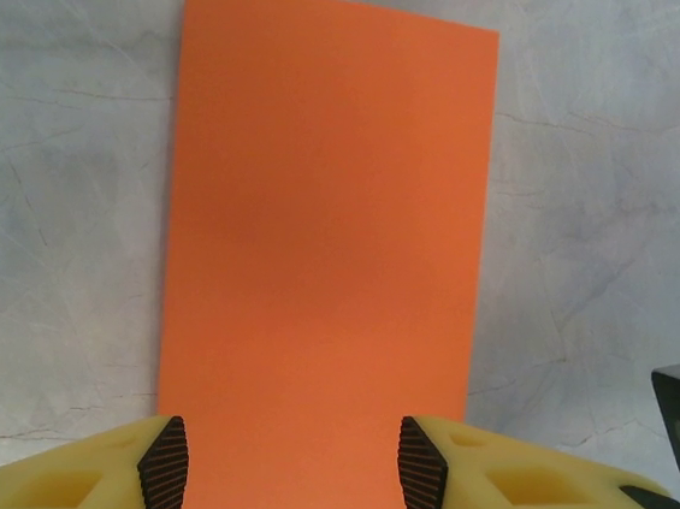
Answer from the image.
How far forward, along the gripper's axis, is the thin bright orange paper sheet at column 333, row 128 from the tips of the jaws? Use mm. 91 mm
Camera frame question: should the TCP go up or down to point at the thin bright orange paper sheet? up
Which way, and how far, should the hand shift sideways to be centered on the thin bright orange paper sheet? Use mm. 15 mm right
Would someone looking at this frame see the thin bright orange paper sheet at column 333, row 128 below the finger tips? no
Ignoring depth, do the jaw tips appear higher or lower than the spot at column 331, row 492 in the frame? higher
